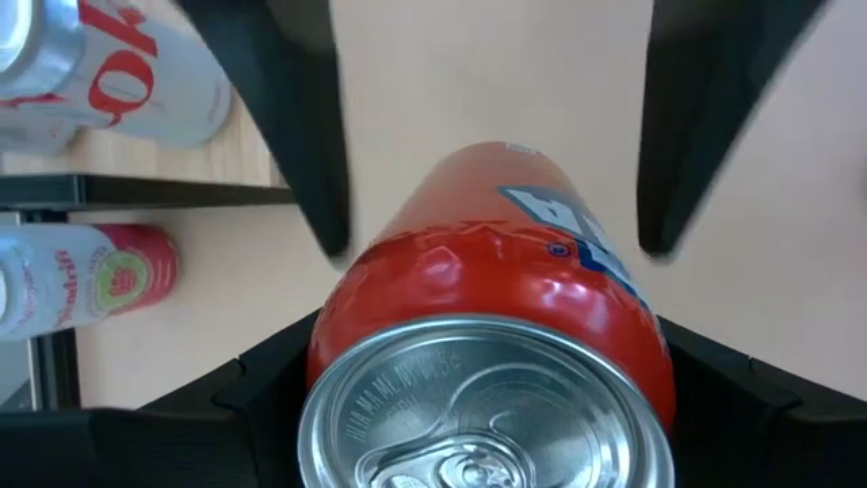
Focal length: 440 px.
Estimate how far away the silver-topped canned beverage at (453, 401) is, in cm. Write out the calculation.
Actual size ~ 5.4 cm
Edge pixels: (308, 401), (646, 401)
Size in pixels = 646 - 308 = 338 px
Depth = focal length * actual size / size in pixels = 440 * 5.4 / 338 = 7.0 cm
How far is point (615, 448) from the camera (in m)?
0.07
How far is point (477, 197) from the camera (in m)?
0.09
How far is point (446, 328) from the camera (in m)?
0.07
